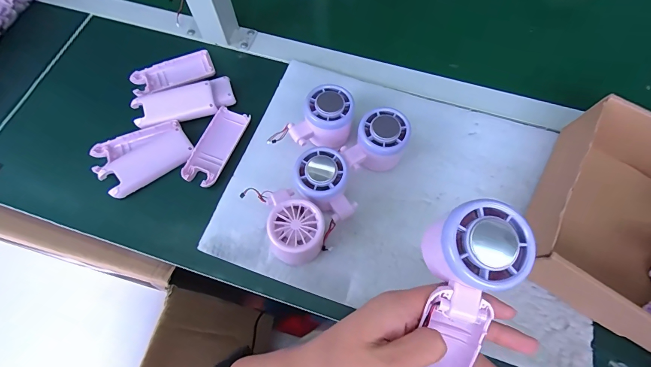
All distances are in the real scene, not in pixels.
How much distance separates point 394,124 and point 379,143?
0.027 metres

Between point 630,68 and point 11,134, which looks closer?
point 11,134

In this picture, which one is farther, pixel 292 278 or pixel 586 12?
pixel 586 12

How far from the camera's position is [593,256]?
35.9 cm

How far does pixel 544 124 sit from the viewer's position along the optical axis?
415 millimetres

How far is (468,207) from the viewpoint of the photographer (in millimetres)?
207

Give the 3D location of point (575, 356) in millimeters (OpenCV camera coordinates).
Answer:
(239, 166, 313)

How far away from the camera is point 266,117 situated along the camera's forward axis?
0.416 m

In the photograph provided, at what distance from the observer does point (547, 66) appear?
1.007m

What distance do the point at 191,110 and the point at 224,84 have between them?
5.4 centimetres

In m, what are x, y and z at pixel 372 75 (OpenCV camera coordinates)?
(0.066, -0.149, 0.457)

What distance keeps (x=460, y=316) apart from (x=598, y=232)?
0.275 m

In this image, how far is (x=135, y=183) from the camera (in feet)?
1.251

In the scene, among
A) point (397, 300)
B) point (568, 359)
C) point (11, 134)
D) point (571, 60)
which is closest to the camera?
point (397, 300)

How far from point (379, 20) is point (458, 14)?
0.210 m

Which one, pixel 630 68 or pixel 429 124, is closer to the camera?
pixel 429 124

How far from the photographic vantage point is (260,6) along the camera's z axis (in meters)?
0.604

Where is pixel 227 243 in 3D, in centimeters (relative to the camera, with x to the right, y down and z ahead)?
(-10.7, 6.5, 36.1)

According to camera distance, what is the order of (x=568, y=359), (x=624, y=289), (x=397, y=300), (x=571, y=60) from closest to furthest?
(x=397, y=300) < (x=568, y=359) < (x=624, y=289) < (x=571, y=60)

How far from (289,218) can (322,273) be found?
0.250ft

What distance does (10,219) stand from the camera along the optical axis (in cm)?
51.2

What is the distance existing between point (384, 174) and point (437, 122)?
4.09 inches

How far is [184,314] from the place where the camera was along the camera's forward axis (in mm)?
434
